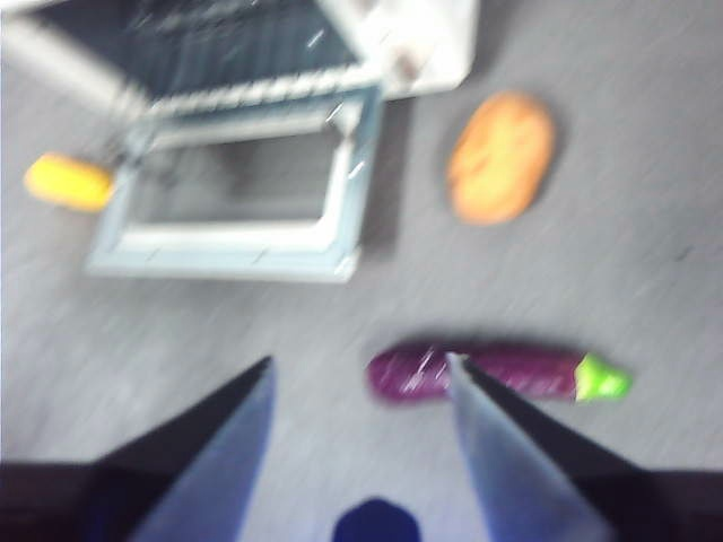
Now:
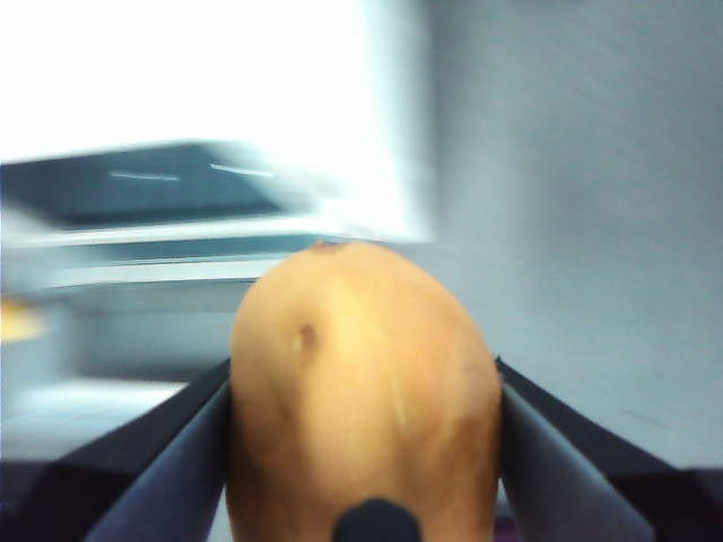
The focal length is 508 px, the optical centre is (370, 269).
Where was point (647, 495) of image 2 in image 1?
on the gripper
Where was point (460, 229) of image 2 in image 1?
[488, 84]
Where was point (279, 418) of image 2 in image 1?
moved
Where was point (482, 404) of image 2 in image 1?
moved
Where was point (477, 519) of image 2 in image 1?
moved
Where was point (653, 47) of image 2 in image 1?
out of view
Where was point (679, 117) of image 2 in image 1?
out of view
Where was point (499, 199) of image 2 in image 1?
[530, 50]
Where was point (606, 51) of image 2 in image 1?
out of view
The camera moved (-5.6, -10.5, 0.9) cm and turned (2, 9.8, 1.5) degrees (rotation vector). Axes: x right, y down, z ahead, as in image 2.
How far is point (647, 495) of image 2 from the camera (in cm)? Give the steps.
Match in image 1: it moves with the camera, so can't triangulate
Depth ≈ 6.9 cm
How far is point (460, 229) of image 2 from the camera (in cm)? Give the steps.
Match in image 1: (488, 84)
Lens distortion: small
Corrected for the turn = (488, 84) rotated by (-2, -9.8, -1.5) degrees = (394, 106)
Shift in y = 106 − 229 = -123 px
Pixels from centre = 106 − 269 = -163 px
Depth = (focal length × move down − pixels from centre × move ahead) ÷ shift = (508 × (-10.5) − (-163) × 0.9) ÷ (-123) = (-5334 − (-146.7)) ÷ (-123) = -5187.3 ÷ (-123) = 42.2 cm
